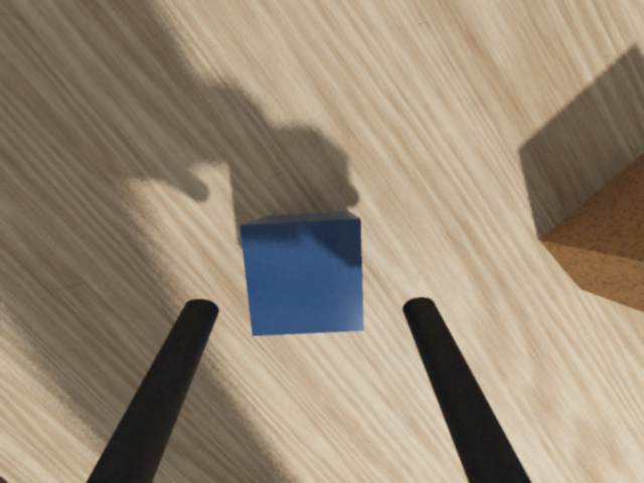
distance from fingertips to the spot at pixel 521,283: 6 inches
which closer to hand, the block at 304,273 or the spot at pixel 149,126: the block at 304,273
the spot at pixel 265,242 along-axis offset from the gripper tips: 1 inch
